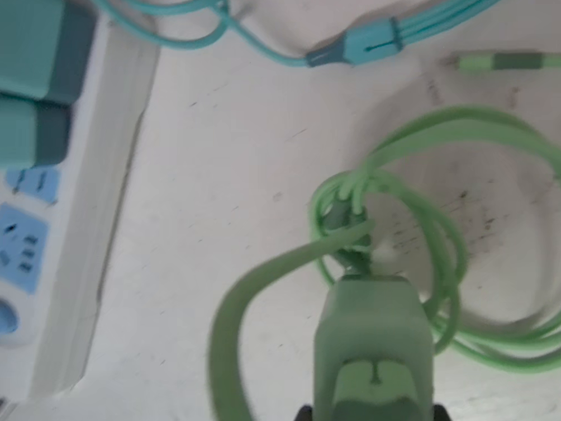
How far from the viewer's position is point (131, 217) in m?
0.22

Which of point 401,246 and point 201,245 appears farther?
point 201,245

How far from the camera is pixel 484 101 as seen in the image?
13.5 centimetres

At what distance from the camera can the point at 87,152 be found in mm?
204

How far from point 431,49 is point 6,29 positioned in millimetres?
161

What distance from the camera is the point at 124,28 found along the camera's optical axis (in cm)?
20.0

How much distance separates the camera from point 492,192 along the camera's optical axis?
0.442 feet

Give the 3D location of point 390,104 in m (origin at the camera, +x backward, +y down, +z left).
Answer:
(-0.154, -0.042, -0.047)

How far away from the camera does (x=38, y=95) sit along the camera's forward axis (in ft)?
0.60

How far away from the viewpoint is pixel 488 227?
136mm

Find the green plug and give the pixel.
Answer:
(374, 337)

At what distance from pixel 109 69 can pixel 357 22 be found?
118 millimetres

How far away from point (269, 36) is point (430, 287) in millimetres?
129

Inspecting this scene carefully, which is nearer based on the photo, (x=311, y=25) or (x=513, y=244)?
(x=513, y=244)

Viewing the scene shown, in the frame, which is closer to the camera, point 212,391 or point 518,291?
point 212,391

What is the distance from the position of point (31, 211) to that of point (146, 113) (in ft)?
0.22

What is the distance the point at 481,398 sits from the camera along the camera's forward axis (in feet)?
0.45

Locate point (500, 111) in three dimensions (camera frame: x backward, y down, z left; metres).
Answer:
(-0.132, -0.037, -0.086)
